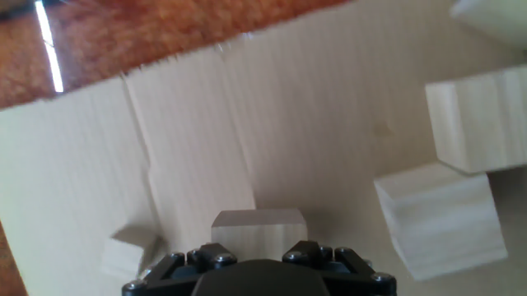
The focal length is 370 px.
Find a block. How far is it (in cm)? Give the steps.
Pixel: (476, 103)
Edge pixels: (475, 76), (492, 169)
Apparent size = √((492 − 475)² + (169 − 76)²) = 95 px
Real size ≈ 5.9 cm
Distance = focal length × real size ÷ apparent size = 370 × 5.9 ÷ 95 = 23.0 cm
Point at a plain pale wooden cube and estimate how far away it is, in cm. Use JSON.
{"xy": [440, 213], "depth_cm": 24.1}
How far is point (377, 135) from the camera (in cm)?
29.5
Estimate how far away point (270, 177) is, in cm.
30.7
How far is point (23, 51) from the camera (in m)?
0.32
